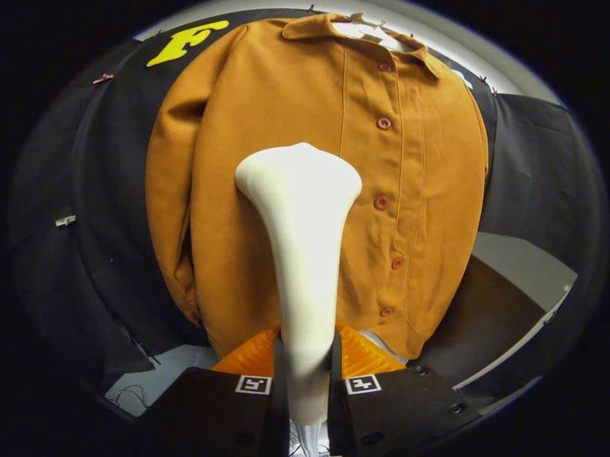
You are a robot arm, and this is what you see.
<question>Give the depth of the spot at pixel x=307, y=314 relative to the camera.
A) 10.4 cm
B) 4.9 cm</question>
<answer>A) 10.4 cm</answer>
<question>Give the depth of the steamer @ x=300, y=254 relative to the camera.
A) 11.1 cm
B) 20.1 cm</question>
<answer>A) 11.1 cm</answer>
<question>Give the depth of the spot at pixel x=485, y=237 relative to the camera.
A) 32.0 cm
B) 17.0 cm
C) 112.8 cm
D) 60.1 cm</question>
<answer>A) 32.0 cm</answer>
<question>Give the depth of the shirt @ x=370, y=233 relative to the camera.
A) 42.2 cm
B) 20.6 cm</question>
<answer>B) 20.6 cm</answer>
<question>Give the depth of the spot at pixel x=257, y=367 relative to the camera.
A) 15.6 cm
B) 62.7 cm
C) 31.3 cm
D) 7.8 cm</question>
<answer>D) 7.8 cm</answer>
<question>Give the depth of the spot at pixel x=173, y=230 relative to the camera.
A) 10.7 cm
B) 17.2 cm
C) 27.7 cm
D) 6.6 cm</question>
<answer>B) 17.2 cm</answer>
